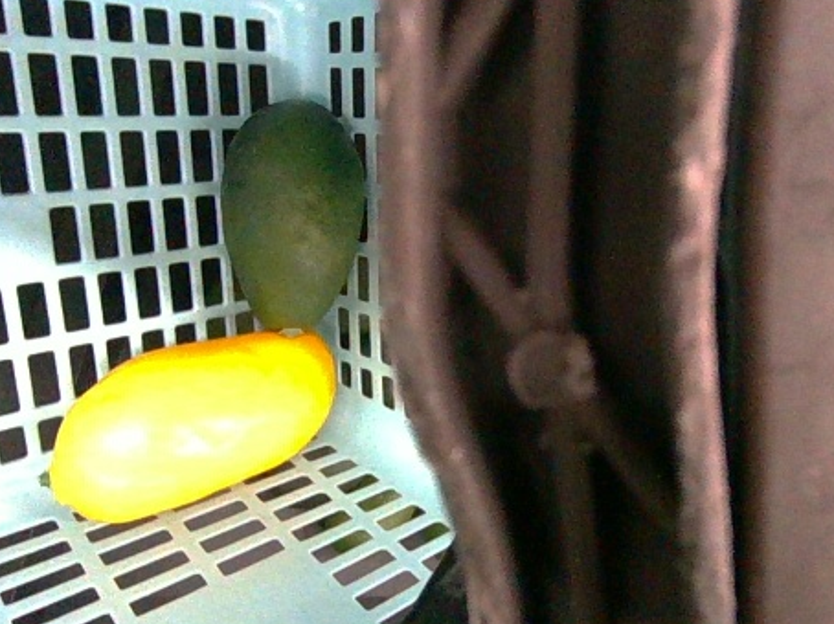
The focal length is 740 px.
For the mango to be deleted by the crop, which half of the frame should be trimmed off, right or left?
Answer:
left
A caption banner slides in from one edge of the photo. From which edge, bottom or top, must it come to cover the mango before the avocado?
Answer:
bottom
